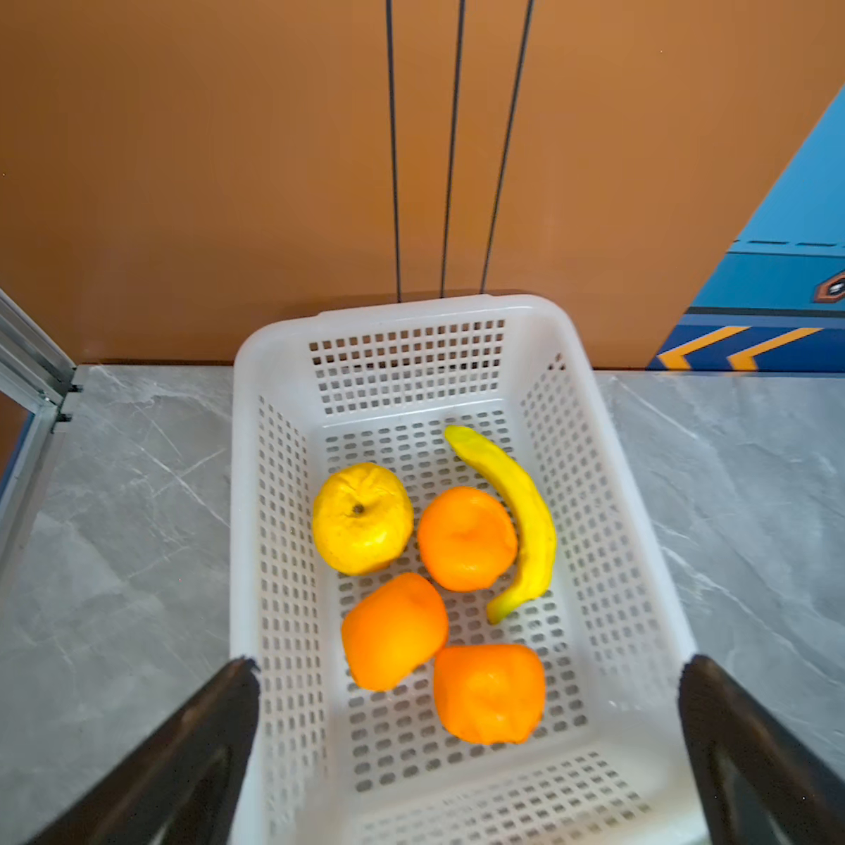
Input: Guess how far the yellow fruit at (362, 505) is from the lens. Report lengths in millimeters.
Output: approximately 344 mm
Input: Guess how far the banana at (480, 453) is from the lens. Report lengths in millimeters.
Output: approximately 412 mm
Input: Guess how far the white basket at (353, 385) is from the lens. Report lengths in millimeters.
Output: approximately 414 mm
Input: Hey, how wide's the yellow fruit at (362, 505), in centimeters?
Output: approximately 7.0 cm
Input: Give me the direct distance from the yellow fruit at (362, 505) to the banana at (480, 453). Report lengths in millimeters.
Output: approximately 114 mm
